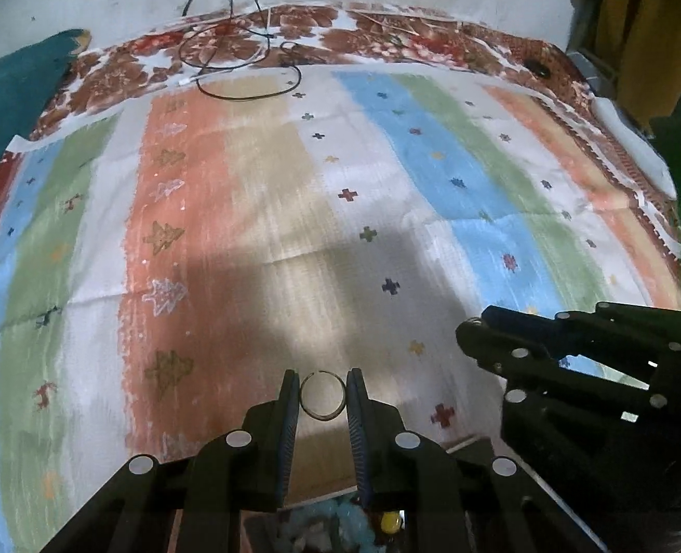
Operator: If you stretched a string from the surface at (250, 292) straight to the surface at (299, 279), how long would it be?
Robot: 1.6 inches.
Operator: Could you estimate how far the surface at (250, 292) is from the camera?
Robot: 9.8 inches.
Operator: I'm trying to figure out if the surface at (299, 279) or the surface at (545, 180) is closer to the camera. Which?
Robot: The surface at (299, 279).
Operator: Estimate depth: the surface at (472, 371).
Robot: 9.1 inches.
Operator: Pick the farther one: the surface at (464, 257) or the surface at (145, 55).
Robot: The surface at (145, 55).
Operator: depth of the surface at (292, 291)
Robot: 10.0 inches.
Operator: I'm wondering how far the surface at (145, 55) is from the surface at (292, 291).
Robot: 27.1 inches.
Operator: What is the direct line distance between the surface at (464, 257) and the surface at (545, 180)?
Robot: 10.3 inches.
